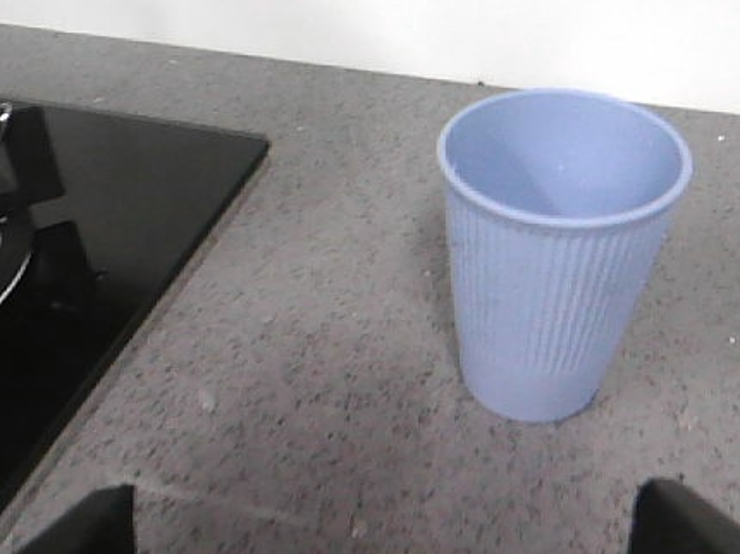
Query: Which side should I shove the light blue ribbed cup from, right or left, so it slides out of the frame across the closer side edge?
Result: Left
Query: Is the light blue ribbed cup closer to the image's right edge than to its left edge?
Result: Yes
